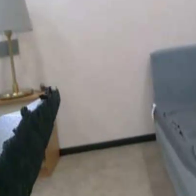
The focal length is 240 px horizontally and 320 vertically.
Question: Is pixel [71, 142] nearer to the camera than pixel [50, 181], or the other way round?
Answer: pixel [50, 181]

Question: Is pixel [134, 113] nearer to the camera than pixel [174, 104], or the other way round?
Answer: pixel [174, 104]

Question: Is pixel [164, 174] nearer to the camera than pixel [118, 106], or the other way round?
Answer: pixel [164, 174]

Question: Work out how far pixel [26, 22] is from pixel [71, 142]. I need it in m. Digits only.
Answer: 0.79

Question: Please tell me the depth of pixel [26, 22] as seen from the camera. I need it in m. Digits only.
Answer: 1.76

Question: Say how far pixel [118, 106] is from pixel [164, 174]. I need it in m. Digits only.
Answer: 0.67

